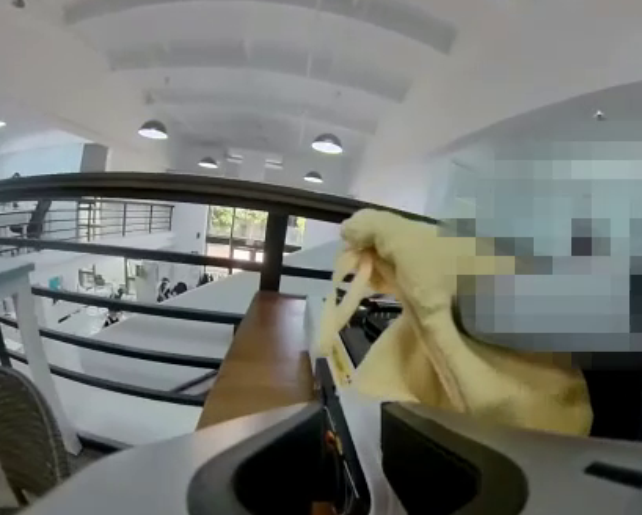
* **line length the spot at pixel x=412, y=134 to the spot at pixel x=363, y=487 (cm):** 418.3
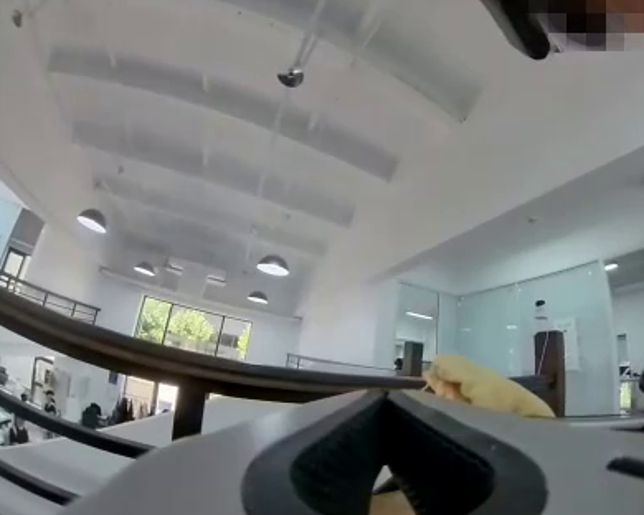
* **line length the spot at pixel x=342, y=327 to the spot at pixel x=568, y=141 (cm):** 394.7
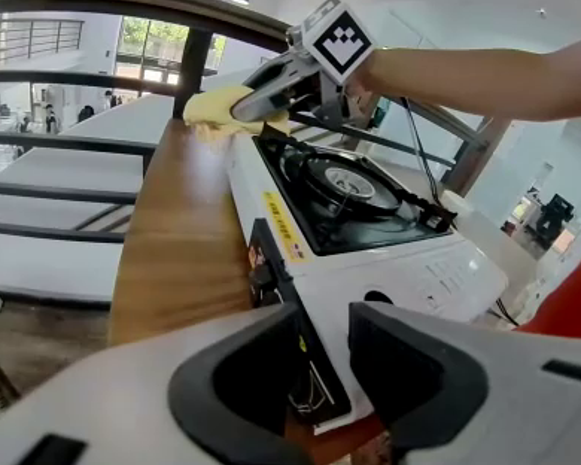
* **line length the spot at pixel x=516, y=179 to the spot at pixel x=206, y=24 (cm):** 359.7
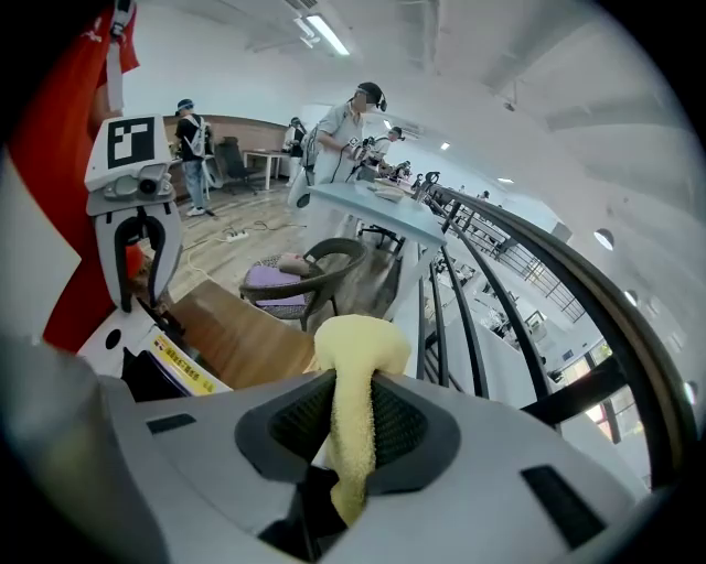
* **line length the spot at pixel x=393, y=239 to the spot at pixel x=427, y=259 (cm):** 161.9
